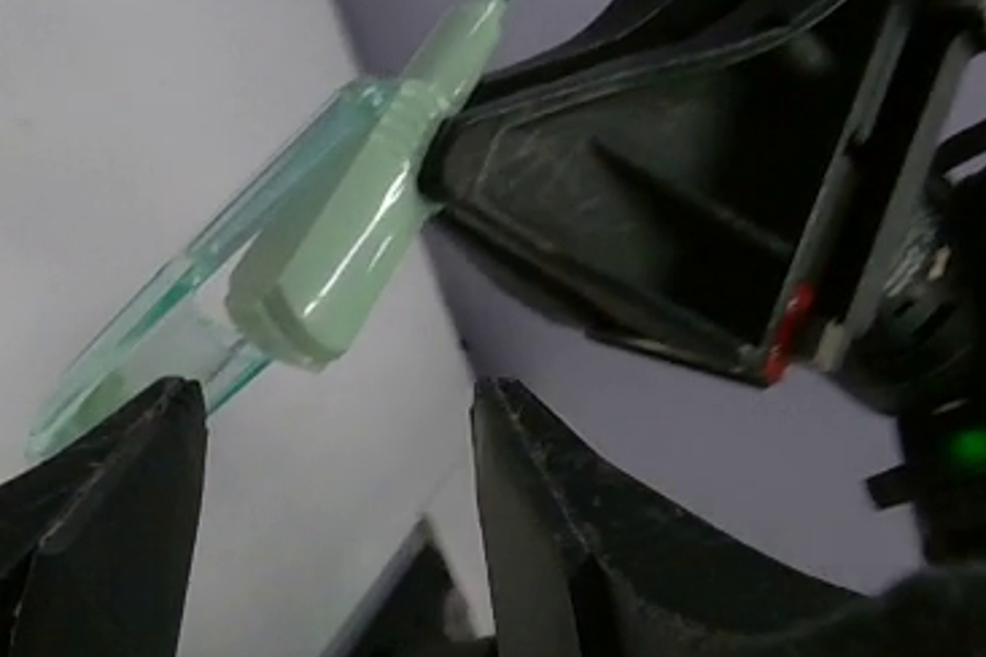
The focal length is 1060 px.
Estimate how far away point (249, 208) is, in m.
0.17
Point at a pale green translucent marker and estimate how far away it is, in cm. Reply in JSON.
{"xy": [281, 278], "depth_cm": 15.7}
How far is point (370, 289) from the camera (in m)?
0.17
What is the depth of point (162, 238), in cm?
42.3
